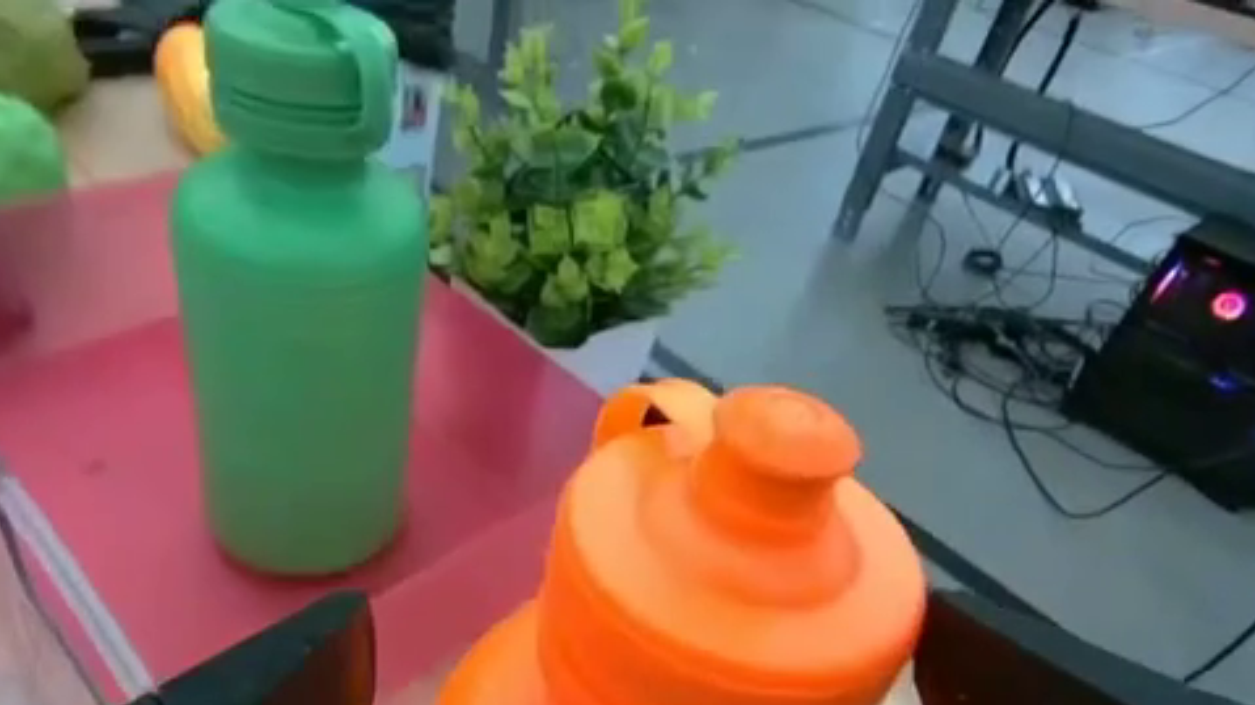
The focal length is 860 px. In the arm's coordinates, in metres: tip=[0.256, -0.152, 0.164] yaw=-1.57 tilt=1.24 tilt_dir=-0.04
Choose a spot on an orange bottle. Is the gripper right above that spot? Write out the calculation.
Orange bottle: at (687, 682)
Going straight down, the gripper lands at: (640, 622)
Error right in the image: about 0.001 m
Error up in the image: about -0.019 m
Image right, in the arm's axes = (cos(yaw), sin(yaw)) = (cos(-1.57), sin(-1.57)) = (0.001, -1.000)
Image up, in the arm's axes = (-sin(yaw), cos(yaw)) = (1.000, 0.001)
Move = error right * image right + error up * image up = 0.001 * (0.001, -1.000) + (-0.019) * (1.000, 0.001) = (-0.019, -0.001) m
New position = tip + move = (0.256, -0.152) + (-0.019, -0.001) = (0.237, -0.153) m
Distance to move = sqrt((-0.019)^2 + (-0.001)^2) = 0.019 m
Lined up (within 0.02 m)? 0.019 < 0.02, so yes
